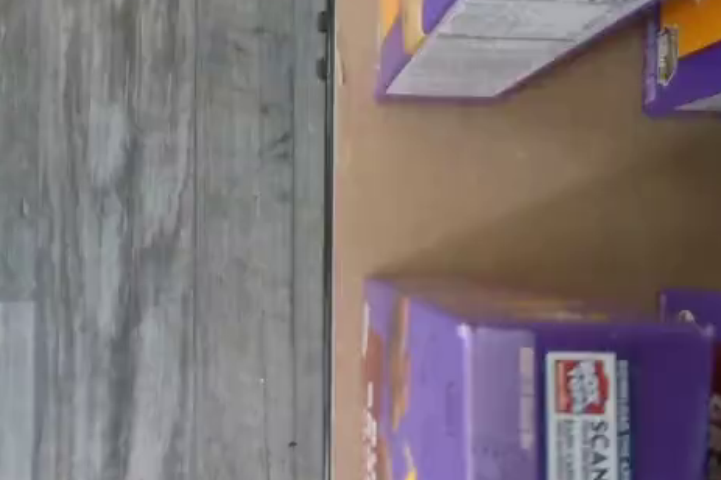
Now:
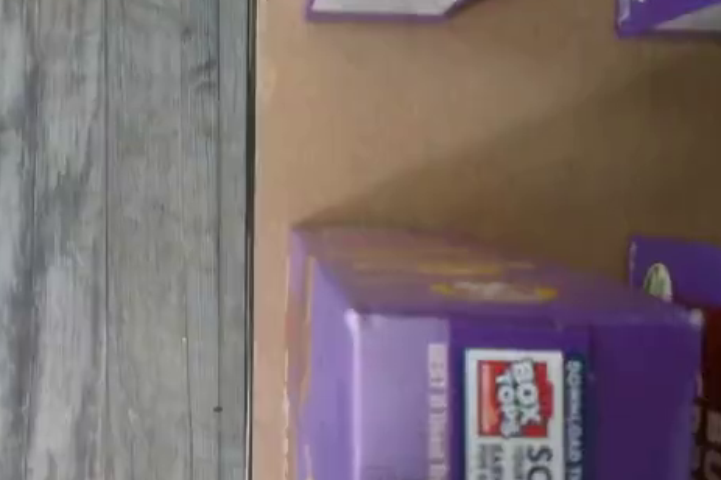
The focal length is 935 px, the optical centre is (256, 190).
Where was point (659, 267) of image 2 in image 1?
[686, 312]
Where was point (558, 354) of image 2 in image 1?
[612, 355]
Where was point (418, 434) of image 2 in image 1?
[513, 412]
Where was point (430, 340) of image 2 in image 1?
[521, 345]
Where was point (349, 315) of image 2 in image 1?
[461, 328]
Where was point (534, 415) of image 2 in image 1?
[595, 398]
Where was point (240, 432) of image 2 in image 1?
[313, 466]
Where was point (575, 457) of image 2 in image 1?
[624, 428]
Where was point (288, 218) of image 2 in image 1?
[363, 271]
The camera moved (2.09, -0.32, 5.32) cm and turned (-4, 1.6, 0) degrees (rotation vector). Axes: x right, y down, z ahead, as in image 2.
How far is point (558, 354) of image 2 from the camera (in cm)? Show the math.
Same point in image 1: (612, 355)
Lens distortion: small
Corrected for the turn = (612, 355) rotated by (4, -1.6, 0) degrees = (579, 287)
Shift in y = 287 - 354 = -67 px
Pixels from centre = 287 - 190 = 97 px
Depth = (focal length * move down - pixels from centre * move ahead) / shift = (935 * (-0.32) - 97 * 5.32) / (-67) = (-299.2 - 516.04) / (-67) = -815.24 / (-67) = 12.2 cm
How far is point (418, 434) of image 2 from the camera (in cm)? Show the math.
Same point in image 1: (513, 412)
Lens distortion: small
Corrected for the turn = (513, 412) rotated by (4, -1.6, 0) degrees = (482, 343)
Shift in y = 343 - 434 = -91 px
Pixels from centre = 343 - 190 = 153 px
Depth = (focal length * move down - pixels from centre * move ahead) / shift = (935 * (-0.32) - 153 * 5.32) / (-91) = (-299.2 - 813.96) / (-91) = -1113.16 / (-91) = 12.2 cm
